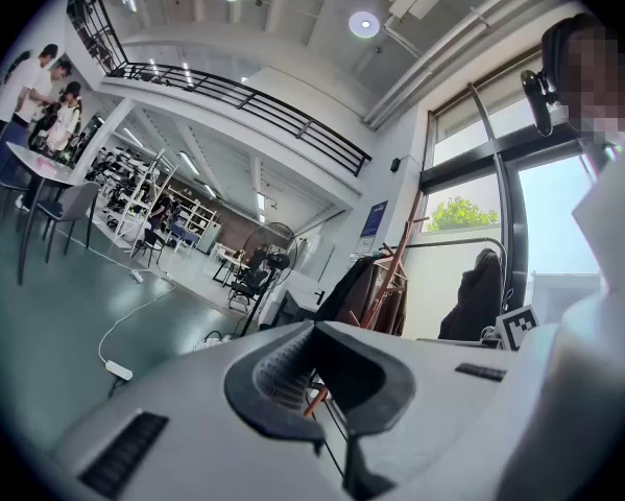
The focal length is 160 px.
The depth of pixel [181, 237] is 3.9 m.
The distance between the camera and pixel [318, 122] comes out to 2.5 m.
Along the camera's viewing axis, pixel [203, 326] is 1.4 m out.
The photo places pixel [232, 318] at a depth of 2.0 m.
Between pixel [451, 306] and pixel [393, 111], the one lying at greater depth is pixel [393, 111].
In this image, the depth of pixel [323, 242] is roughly 2.5 m.
